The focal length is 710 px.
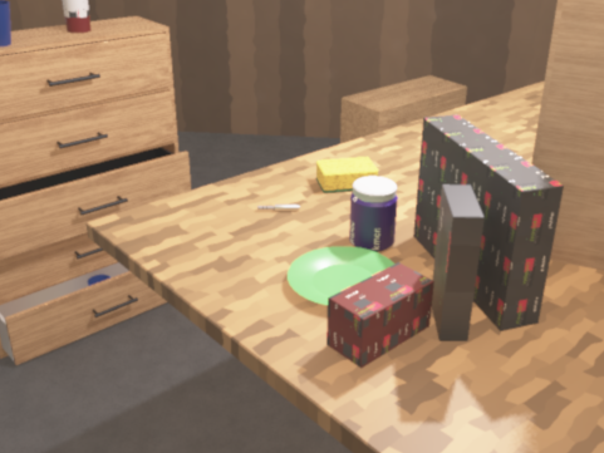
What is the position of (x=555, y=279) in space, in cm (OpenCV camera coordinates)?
(37.6, 7.9, 101.9)

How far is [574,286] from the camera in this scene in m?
1.001

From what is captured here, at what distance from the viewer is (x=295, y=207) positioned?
1.205 m

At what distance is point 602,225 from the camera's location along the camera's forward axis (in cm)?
101.0

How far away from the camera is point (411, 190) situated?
4.236ft

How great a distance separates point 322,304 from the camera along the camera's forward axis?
38.04 inches

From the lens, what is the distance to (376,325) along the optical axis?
2.732 ft

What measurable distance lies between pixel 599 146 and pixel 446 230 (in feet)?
0.963

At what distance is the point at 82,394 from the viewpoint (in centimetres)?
187.5

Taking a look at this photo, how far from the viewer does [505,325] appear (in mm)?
904

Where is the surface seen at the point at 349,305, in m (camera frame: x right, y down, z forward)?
(0.057, 0.094, 0.837)
